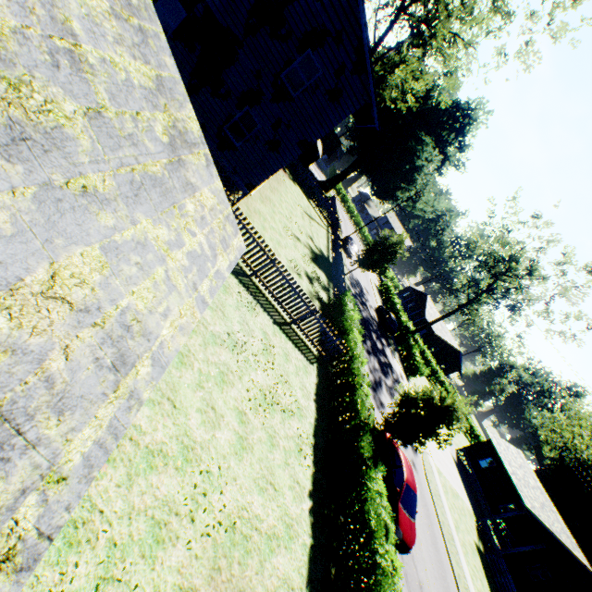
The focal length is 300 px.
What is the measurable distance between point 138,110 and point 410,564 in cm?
1833

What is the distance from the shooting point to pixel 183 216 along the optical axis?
263 centimetres

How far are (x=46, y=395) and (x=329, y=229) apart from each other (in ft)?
130

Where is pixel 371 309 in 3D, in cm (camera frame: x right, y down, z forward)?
(930, 165, 3650)

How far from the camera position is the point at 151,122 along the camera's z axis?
8.00ft

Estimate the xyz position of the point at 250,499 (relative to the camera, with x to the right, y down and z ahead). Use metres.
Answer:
(-1.18, 5.27, 7.65)

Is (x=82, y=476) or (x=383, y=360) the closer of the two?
(x=82, y=476)

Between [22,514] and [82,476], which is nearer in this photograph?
[22,514]

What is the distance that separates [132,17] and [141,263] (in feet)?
7.24

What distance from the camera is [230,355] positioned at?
9805mm

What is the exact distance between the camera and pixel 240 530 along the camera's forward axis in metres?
6.99

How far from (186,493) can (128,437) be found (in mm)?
1789

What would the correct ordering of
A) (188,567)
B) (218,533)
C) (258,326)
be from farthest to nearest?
(258,326)
(218,533)
(188,567)

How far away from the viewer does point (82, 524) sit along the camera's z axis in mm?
4723

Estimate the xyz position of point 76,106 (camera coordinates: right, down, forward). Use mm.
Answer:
(-1283, -1105, 1729)

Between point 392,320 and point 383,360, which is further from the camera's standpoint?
point 392,320

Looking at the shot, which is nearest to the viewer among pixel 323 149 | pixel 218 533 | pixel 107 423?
pixel 107 423

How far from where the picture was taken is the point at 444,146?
49.1 metres

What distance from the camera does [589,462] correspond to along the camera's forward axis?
47.9 m

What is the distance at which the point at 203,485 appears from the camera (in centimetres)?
678

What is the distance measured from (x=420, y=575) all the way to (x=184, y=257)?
59.8 ft

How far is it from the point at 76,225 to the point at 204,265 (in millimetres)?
1290

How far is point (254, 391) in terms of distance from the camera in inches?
391
